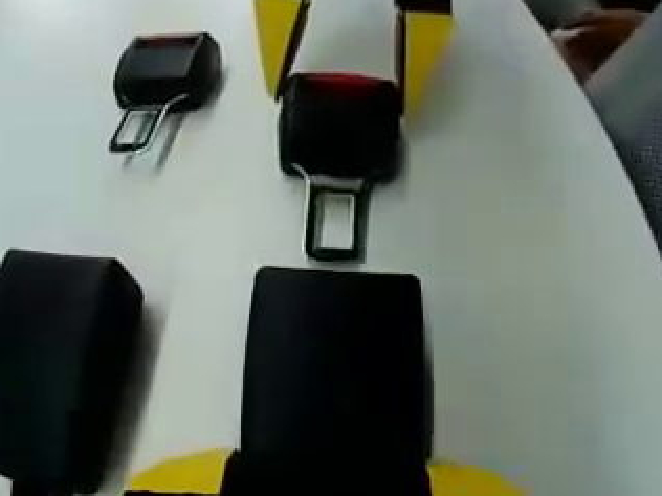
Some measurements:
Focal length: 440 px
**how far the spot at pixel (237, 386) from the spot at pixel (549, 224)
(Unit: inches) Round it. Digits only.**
6

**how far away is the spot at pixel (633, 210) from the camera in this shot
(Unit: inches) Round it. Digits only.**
8

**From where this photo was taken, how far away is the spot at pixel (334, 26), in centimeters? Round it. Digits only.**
27

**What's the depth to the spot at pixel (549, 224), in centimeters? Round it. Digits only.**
19

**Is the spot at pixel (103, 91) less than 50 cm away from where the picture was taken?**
yes

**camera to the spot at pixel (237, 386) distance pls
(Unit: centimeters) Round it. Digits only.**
14

